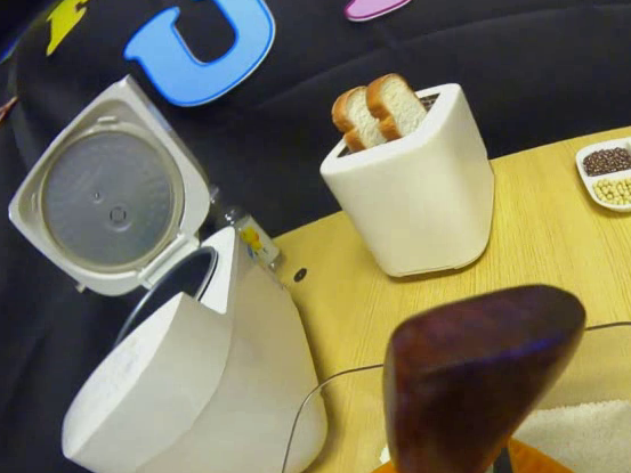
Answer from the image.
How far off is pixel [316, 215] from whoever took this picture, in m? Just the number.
0.776
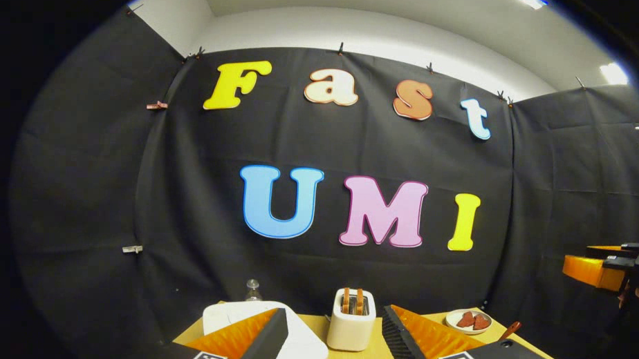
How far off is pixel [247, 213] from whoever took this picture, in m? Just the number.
0.818
